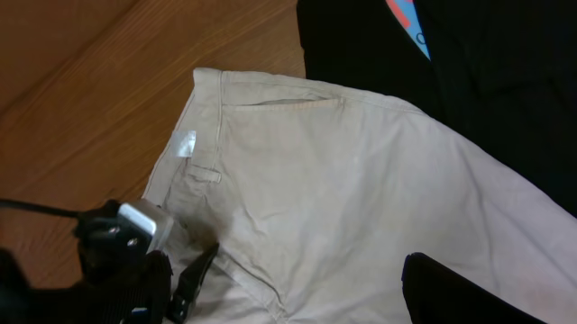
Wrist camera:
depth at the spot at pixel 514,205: 26.8 centimeters
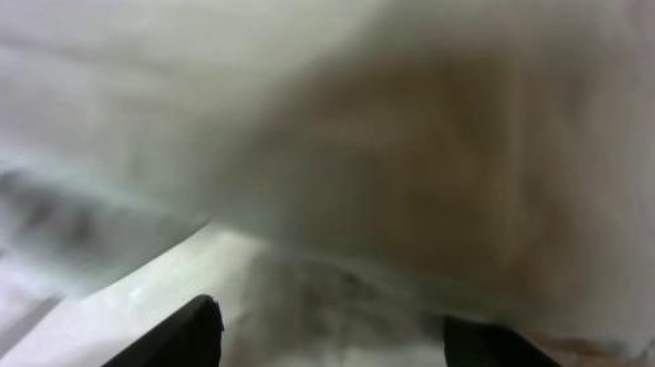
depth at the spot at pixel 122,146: 12.5 centimeters
